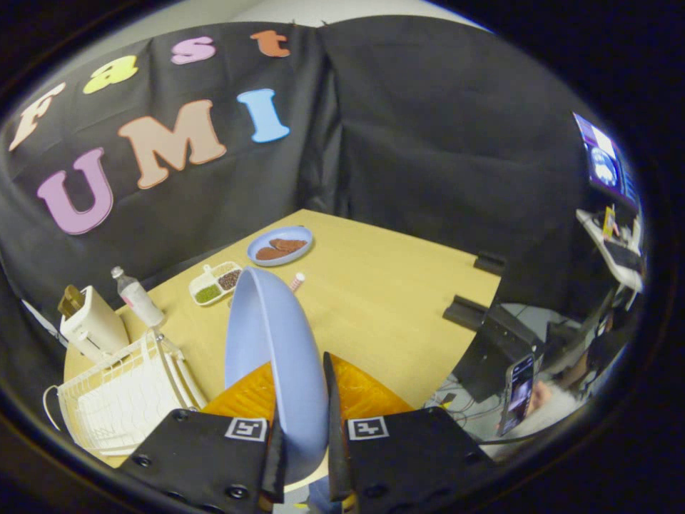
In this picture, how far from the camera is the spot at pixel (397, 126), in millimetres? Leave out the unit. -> 867
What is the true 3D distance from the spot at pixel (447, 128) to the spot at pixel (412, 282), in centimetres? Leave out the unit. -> 75.5
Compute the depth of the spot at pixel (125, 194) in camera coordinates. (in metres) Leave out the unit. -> 0.523
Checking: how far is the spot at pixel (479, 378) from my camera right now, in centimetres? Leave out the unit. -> 60.6
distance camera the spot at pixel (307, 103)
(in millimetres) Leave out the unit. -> 826
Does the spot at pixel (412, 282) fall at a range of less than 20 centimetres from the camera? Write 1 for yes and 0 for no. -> 0
